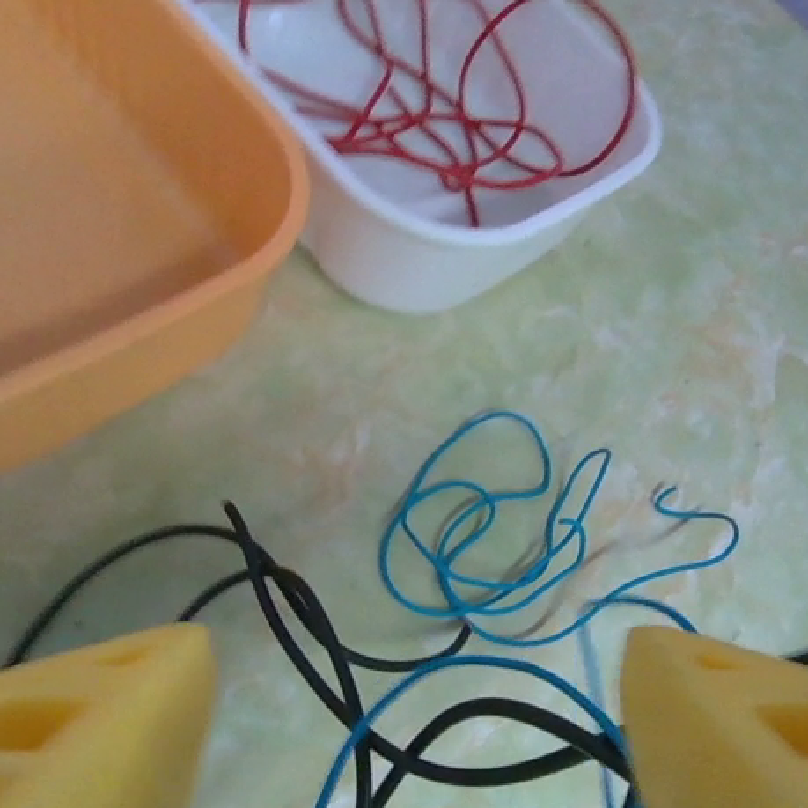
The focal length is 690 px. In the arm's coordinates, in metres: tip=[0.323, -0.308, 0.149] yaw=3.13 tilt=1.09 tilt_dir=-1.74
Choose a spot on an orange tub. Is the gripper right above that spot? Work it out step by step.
Orange tub: pixel (78, 190)
Spot straight below the gripper: (289, 726)
Gap right in the image ≈ -0.101 m
Gap up in the image ≈ 0.180 m
Image right, in the arm's axes = (cos(yaw), sin(yaw)) = (cos(3.13), sin(3.13)) = (-1.000, 0.012)
Image up, in the arm's axes = (-sin(yaw), cos(yaw)) = (-0.012, -1.000)
Move = gap right * image right + gap up * image up = -0.101 * (-1.000, 0.012) + 0.180 * (-0.012, -1.000) = (0.099, -0.181) m
Goal = tip + move = (0.323, -0.308) + (0.099, -0.181) = (0.422, -0.489) m
Distance to move = sqrt(0.099^2 + (-0.181)^2) = 0.206 m
Lined up (within 0.02 m)? 0.206 >= 0.02, so no
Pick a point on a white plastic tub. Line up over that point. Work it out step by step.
White plastic tub: pixel (391, 235)
Spot straight below the gripper: (289, 726)
Gap right in the image ≈ 0.010 m
Gap up in the image ≈ 0.141 m
Image right, in the arm's axes = (cos(yaw), sin(yaw)) = (cos(3.13), sin(3.13)) = (-1.000, 0.012)
Image up, in the arm's axes = (-sin(yaw), cos(yaw)) = (-0.012, -1.000)
Move = gap right * image right + gap up * image up = 0.010 * (-1.000, 0.012) + 0.141 * (-0.012, -1.000) = (-0.012, -0.141) m
Goal = tip + move = (0.323, -0.308) + (-0.012, -0.141) = (0.311, -0.449) m
Distance to move = sqrt((-0.012)^2 + (-0.141)^2) = 0.142 m
Lined up before moving (within 0.02 m)? 0.142 >= 0.02, so no
